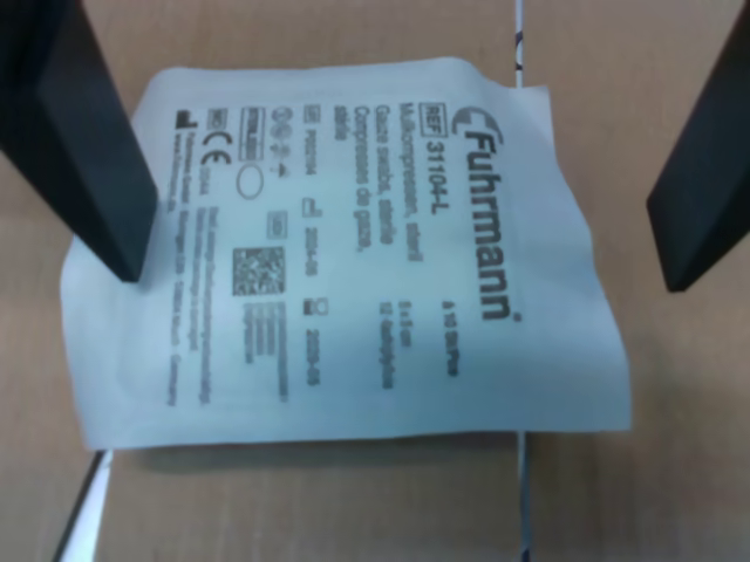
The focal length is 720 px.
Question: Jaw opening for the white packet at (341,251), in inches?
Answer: I'd estimate 3.4 inches.

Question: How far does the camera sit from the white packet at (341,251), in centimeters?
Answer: Depth: 11.7 centimeters.

